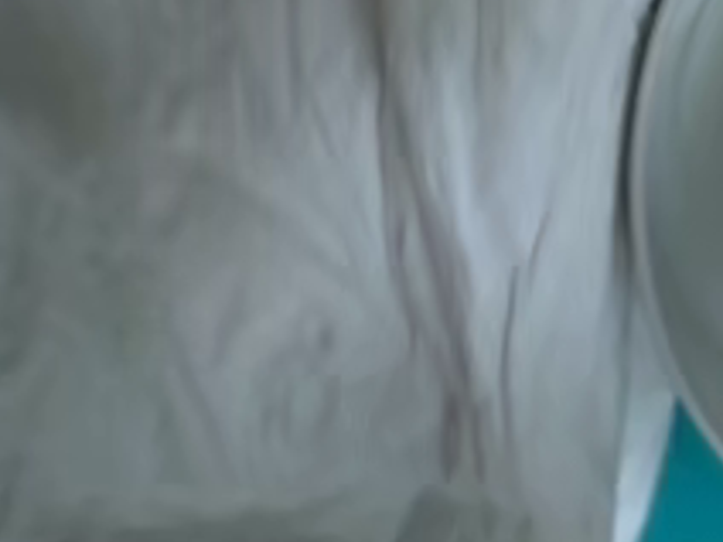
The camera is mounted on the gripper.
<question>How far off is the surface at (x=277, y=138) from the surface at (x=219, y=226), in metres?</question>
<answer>Around 0.014m.</answer>
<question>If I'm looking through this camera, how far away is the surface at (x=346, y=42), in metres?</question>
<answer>Around 0.143m.</answer>
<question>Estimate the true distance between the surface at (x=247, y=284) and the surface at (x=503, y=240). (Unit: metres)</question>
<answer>Around 0.035m.</answer>
